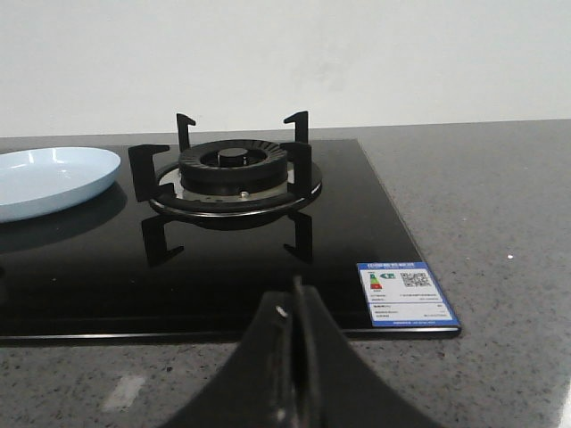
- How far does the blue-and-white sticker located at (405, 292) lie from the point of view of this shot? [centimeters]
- About 26.2 cm.
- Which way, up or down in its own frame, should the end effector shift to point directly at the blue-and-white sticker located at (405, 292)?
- Down.
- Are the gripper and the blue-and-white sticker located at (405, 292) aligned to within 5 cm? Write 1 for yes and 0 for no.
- 0
